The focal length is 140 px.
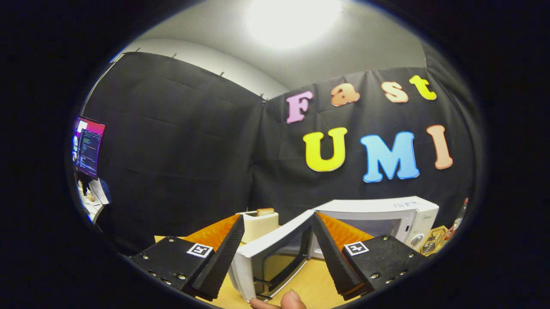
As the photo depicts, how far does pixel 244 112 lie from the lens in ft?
3.885

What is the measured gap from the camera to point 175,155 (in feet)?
2.332

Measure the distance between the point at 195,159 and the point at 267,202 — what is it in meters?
0.634

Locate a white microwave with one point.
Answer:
(386,212)

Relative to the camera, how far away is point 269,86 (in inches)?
85.14

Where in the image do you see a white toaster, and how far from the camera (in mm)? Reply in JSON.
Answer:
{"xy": [260, 224], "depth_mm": 557}

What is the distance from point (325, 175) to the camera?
0.817 metres

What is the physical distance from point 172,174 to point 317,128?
40.54 inches

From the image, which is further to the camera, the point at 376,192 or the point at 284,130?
the point at 284,130

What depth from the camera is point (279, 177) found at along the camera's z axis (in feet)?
3.342

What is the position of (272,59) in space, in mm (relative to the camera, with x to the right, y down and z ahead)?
(-132, -1979, 1829)

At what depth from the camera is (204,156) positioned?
0.866m

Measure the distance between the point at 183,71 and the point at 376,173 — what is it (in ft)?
5.211

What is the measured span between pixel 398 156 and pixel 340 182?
15.20 inches

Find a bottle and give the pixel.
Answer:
[459,219]

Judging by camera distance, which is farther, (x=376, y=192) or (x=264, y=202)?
(x=264, y=202)

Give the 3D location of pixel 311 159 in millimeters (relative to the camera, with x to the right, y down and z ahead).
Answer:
(206, -4, 908)

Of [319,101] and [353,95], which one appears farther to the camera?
[319,101]

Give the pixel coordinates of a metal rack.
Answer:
(434, 242)

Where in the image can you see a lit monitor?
[89, 148]

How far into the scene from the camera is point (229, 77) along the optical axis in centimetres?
155.0

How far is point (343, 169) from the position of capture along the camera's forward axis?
2.486 feet
